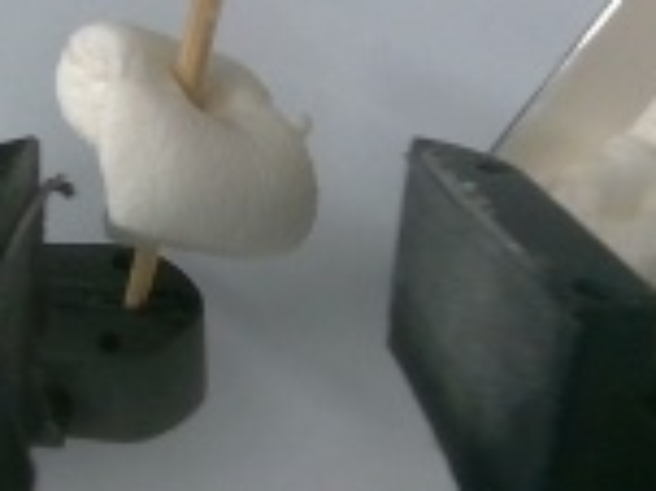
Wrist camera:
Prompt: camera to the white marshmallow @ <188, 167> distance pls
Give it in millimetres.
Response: 95

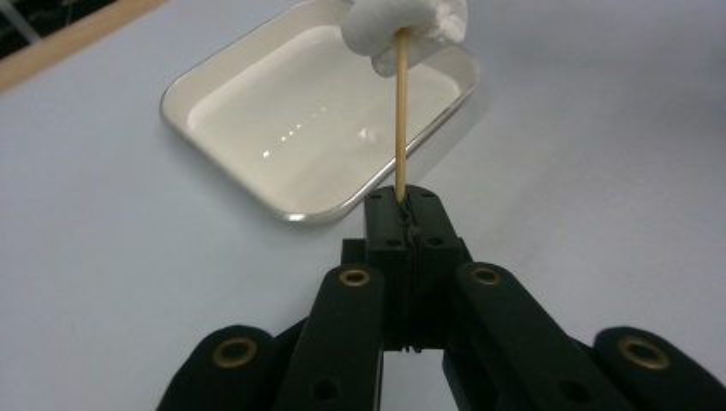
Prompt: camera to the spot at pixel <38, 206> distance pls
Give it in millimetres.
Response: 213

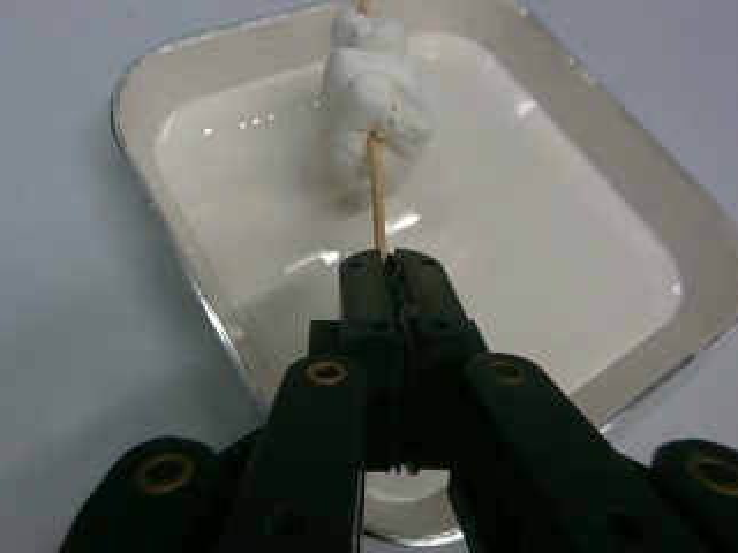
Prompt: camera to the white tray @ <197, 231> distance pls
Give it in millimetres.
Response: 139

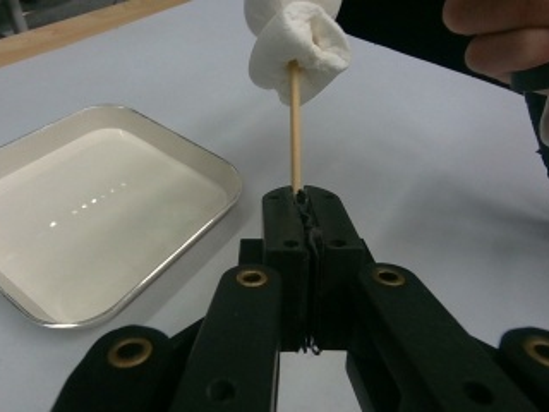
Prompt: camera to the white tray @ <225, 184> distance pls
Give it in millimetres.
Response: 264

